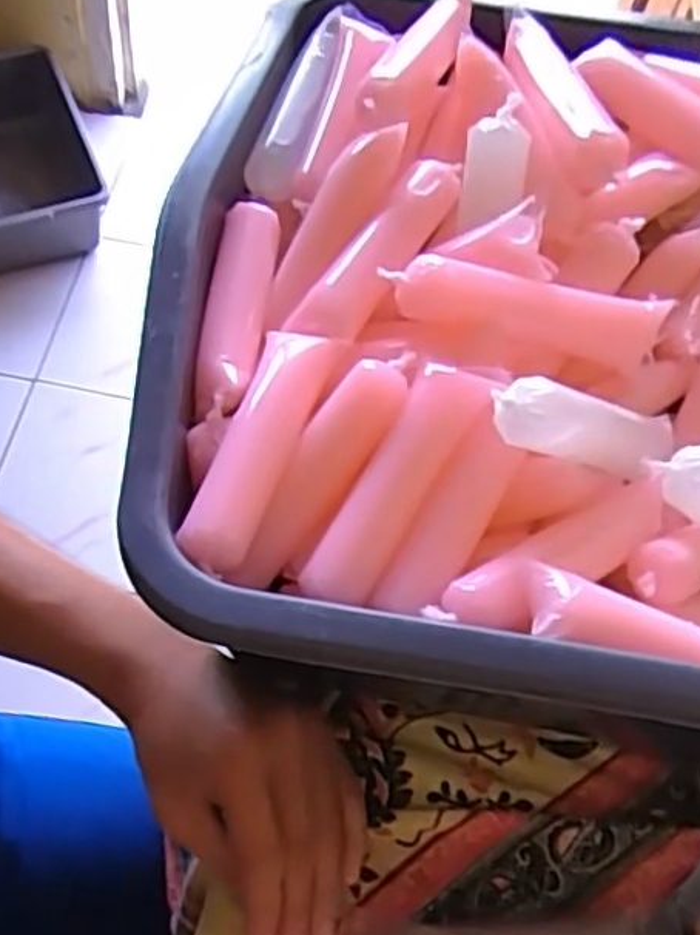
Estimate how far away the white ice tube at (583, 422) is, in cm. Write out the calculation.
Endpoints: (493, 401), (670, 455)
Actual span ≈ 7.2 cm
Span in pixels = √((670 − 493)² + (455 − 401)²) = 185 px
Focal length ≈ 930 px
Depth = focal length × actual span ÷ span in pixels = 930 × 7.2 ÷ 185 = 36.2 cm
